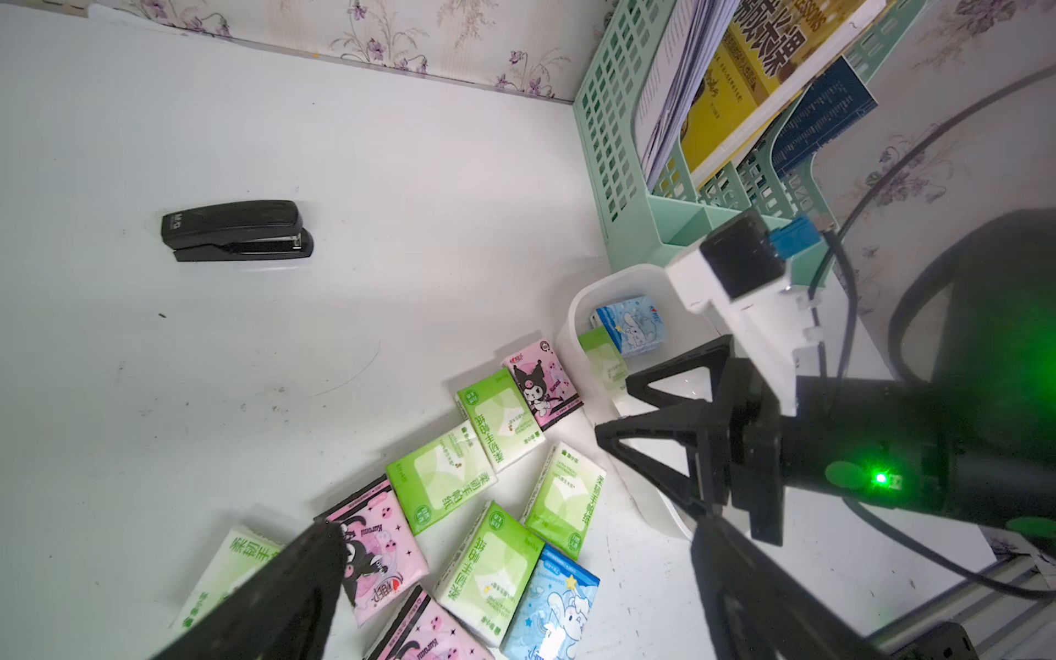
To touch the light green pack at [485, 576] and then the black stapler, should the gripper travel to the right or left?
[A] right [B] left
B
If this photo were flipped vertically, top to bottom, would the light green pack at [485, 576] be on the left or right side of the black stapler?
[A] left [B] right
B
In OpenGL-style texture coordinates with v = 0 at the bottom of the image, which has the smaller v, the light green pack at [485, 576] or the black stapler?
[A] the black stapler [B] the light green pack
B
